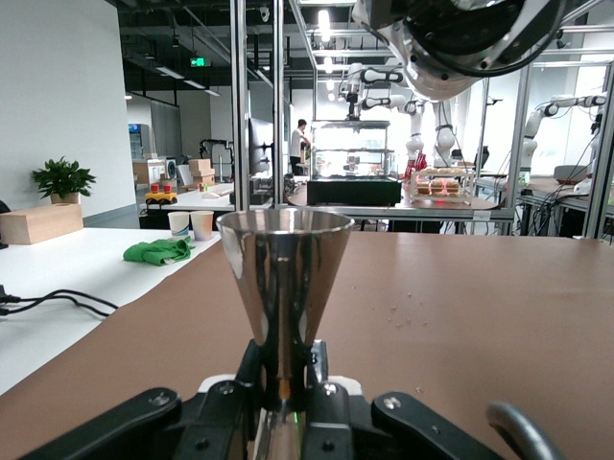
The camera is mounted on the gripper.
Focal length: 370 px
**Question:** How far off is the point at 535,317 from whoever took this picture? Tell me briefly.
**Answer:** It's roughly 24.7 inches from the lens.

**Question:** What's the depth to the point at 107,343? Tell me briefly.
**Answer:** 20.8 inches, roughly.

**Question:** the depth at the metal cup? Tell me briefly. If it isn't there, say n/a.
**Answer:** Maybe 4.5 inches.

